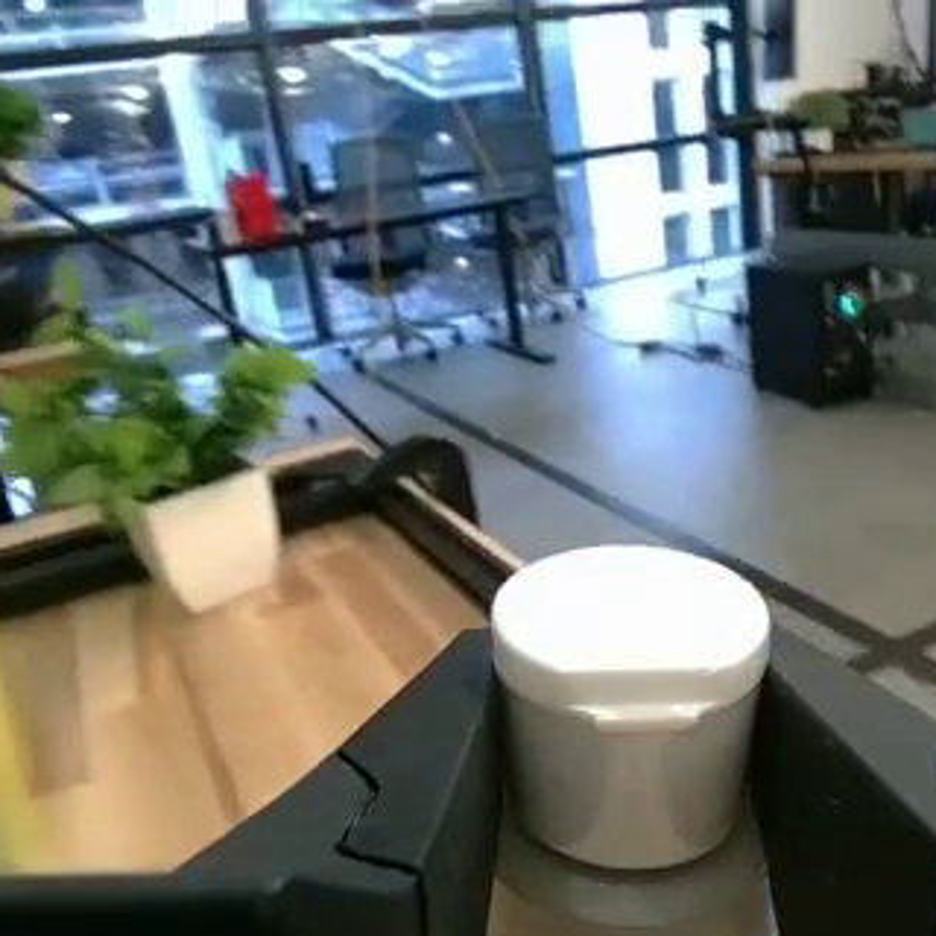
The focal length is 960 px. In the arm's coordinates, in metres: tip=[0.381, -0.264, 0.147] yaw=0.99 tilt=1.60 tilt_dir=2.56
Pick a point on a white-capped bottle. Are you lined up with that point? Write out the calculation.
White-capped bottle: pixel (627, 764)
Where the gripper would land, going straight down: (639, 679)
Error right in the image: about -0.003 m
Error up in the image: about -0.020 m
Image right, in the arm's axes = (cos(yaw), sin(yaw)) = (cos(0.99), sin(0.99)) = (0.549, 0.836)
Image up, in the arm's axes = (-sin(yaw), cos(yaw)) = (-0.836, 0.549)
Move = error right * image right + error up * image up = -0.003 * (0.549, 0.836) + (-0.020) * (-0.836, 0.549) = (0.015, -0.013) m
Target = tip + move = (0.381, -0.264) + (0.015, -0.013) = (0.396, -0.277) m
Length of the move = sqrt(0.015^2 + (-0.013)^2) = 0.01985 m
Lined up (within 0.02 m)? 0.01985 < 0.02, so yes
